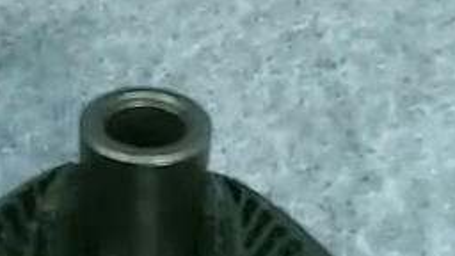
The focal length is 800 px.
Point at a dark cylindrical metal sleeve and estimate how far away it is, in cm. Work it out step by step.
Position in the image: (146, 137)
Endpoints: (81, 212), (201, 221)
Size in the image = sqrt((201 - 81)^2 + (221 - 212)^2) = 120 px
Real size ≈ 1.7 cm
Depth = focal length * real size / size in the image = 800 * 1.7 / 120 = 11.3 cm
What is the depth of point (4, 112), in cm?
15.7
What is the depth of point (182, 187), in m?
0.110
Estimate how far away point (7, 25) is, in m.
0.158
